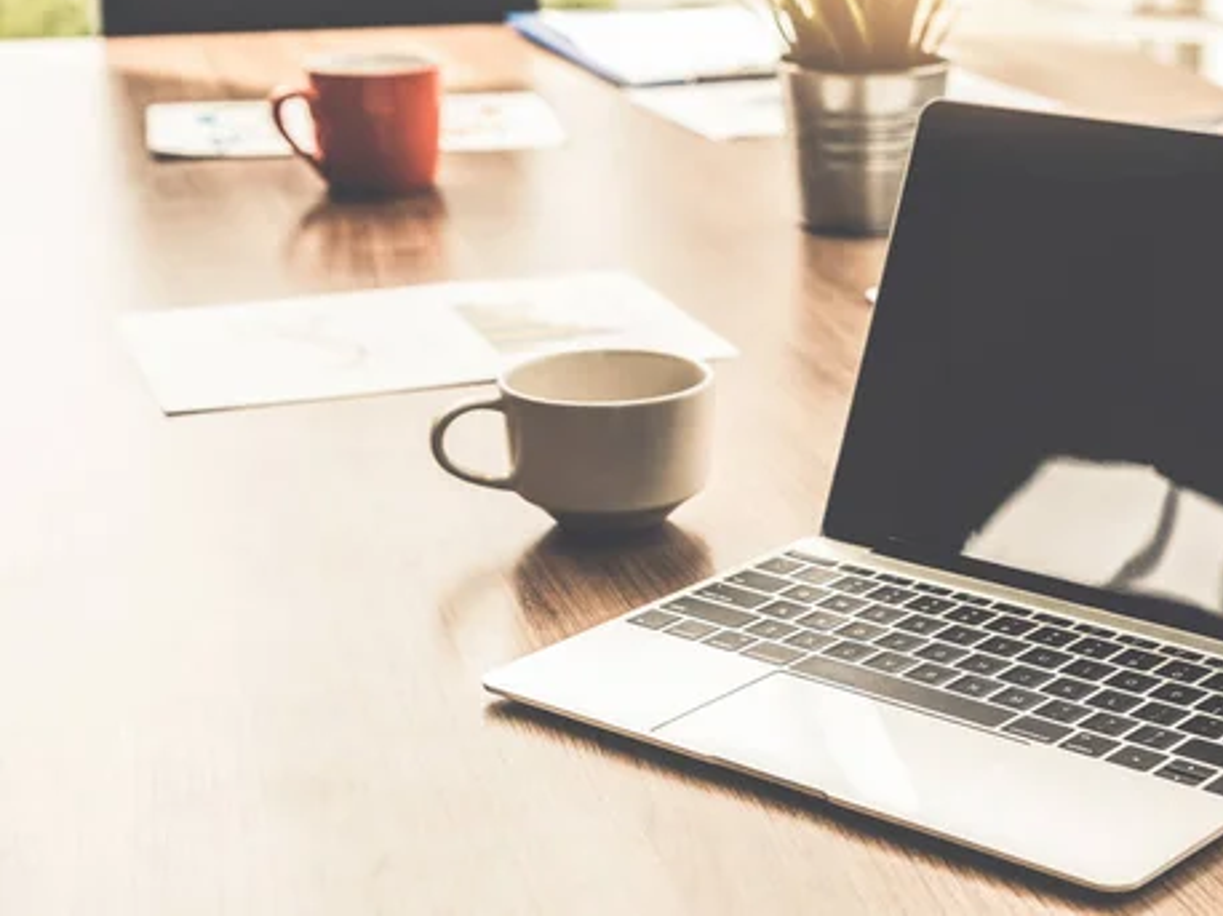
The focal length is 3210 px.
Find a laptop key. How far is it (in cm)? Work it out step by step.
Position in the image: (903, 693)
Endpoints: (797, 663), (1013, 717)
Size in the image = √((1013 − 797)² + (717 − 663)²) = 223 px
Actual size ≈ 7.9 cm
Distance from the camera = focal length × actual size ÷ size in the image = 3210 × 7.9 ÷ 223 = 113.7 cm
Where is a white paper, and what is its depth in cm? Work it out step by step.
Position in the image: (396, 337)
Endpoints: (134, 359), (727, 343)
Size in the image = √((727 − 134)² + (359 − 343)²) = 593 px
Actual size ≈ 29.3 cm
Distance from the camera = focal length × actual size ÷ size in the image = 3210 × 29.3 ÷ 593 = 158.6 cm
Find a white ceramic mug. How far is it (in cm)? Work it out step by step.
Position in the image: (599, 436)
Endpoints: (433, 441), (711, 431)
Size in the image = √((711 − 433)² + (441 − 431)²) = 278 px
Actual size ≈ 11.2 cm
Distance from the camera = focal length × actual size ÷ size in the image = 3210 × 11.2 ÷ 278 = 129.3 cm
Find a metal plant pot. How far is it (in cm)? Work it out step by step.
Position in the image: (855, 140)
Endpoints: (829, 231), (874, 76)
Size in the image = √((874 − 829)² + (231 − 76)²) = 161 px
Actual size ≈ 9.0 cm
Distance from the camera = focal length × actual size ÷ size in the image = 3210 × 9.0 ÷ 161 = 179.4 cm
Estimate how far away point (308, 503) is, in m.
1.34
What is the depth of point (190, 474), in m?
1.38
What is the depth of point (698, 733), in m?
1.11
